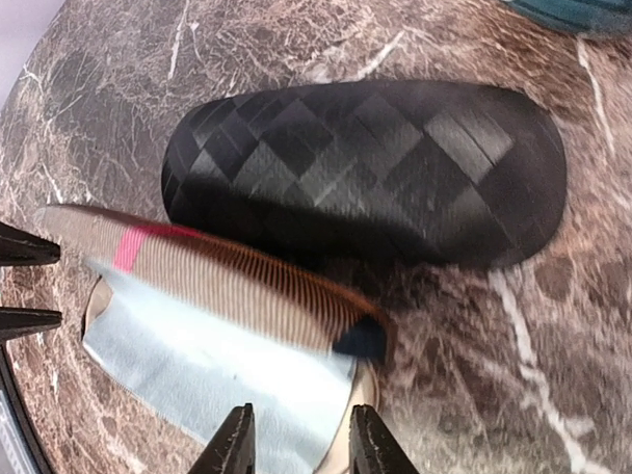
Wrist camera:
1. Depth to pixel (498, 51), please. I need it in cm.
roughly 12.8cm
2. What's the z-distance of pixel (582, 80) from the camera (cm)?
roughly 11.2cm
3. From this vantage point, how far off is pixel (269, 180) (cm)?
roughly 11.7cm
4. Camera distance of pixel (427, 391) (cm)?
roughly 12.3cm
